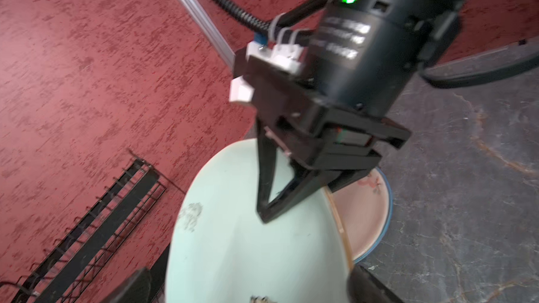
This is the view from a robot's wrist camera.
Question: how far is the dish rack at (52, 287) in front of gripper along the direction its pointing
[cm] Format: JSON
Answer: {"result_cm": 7.5}

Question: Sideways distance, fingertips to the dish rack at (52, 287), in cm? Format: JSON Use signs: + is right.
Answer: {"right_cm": -20.4}

